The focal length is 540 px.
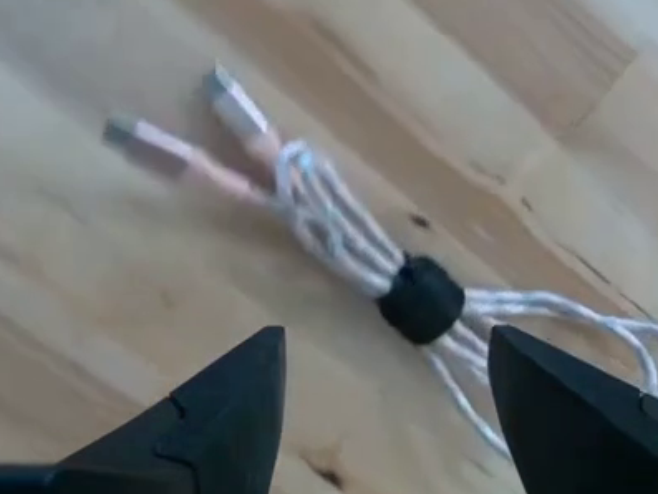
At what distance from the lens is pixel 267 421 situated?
0.089 metres

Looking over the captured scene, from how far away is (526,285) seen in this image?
0.579ft

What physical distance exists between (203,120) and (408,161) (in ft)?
0.206

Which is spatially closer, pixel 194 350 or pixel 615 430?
pixel 615 430

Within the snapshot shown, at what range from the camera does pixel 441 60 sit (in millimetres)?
163

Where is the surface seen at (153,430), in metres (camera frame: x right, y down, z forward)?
(-0.021, 0.022, 0.065)

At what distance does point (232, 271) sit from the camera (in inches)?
6.52

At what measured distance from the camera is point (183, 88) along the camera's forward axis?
0.157 meters

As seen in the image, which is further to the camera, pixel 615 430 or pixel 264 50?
pixel 264 50

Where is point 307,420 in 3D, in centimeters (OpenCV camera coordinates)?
(-0.7, 5.7, 17.5)

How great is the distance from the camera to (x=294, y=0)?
6.16 inches

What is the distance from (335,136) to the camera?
16.3cm

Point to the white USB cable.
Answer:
(352, 244)

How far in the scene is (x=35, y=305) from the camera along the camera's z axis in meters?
0.161

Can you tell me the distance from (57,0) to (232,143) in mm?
60

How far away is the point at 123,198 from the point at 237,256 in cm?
3.7

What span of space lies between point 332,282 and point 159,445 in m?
0.110
